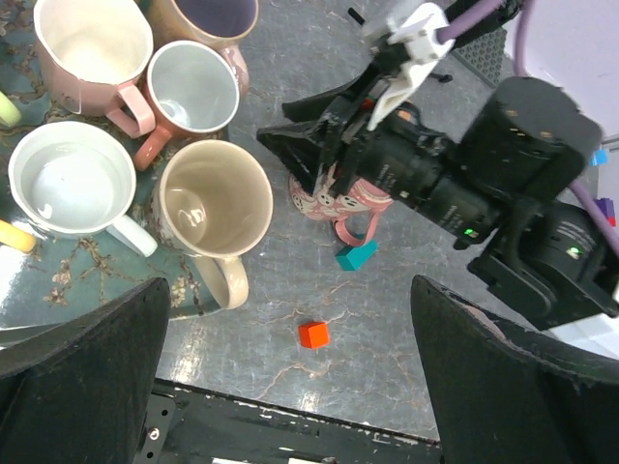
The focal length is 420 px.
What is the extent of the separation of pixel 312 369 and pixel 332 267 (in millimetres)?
130

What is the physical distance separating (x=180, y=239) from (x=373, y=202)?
0.710ft

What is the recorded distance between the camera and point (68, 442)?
8.1 cm

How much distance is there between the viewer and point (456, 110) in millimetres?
709

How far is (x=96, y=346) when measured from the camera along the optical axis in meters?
0.092

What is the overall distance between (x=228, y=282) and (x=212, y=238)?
0.302 ft

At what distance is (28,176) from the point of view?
0.337 meters

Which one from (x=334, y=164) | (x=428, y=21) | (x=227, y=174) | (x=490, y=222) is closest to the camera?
(x=428, y=21)

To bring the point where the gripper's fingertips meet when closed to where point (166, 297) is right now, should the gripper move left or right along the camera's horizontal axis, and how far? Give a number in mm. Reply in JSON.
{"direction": "left", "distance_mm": 44}

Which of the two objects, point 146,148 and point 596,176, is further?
point 596,176

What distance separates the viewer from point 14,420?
0.065 metres

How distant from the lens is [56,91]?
34.2cm

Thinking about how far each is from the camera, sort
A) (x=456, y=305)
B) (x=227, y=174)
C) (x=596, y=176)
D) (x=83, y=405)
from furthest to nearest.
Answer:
(x=596, y=176), (x=227, y=174), (x=456, y=305), (x=83, y=405)

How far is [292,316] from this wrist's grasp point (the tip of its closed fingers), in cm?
36.8

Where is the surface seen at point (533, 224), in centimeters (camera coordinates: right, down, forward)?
(15.4, -0.5, 29.3)

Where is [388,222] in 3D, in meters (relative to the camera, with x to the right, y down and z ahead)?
(0.112, -0.013, 0.604)

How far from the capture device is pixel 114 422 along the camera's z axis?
0.332 feet

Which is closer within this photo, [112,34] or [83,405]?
[83,405]

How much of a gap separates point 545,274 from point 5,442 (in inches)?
11.51

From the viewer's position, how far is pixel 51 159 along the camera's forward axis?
0.365 m

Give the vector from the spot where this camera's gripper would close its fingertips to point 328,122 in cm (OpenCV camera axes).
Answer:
(2.0, -9.5, 14.0)

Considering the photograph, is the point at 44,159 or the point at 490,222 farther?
the point at 44,159

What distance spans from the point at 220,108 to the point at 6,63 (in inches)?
7.82

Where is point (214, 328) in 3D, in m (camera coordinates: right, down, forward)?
(-0.105, 0.106, 0.454)

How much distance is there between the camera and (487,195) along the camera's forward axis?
0.294 metres

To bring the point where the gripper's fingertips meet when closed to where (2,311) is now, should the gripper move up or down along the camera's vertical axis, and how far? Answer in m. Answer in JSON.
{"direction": "down", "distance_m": 0.051}

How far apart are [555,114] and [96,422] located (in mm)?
268
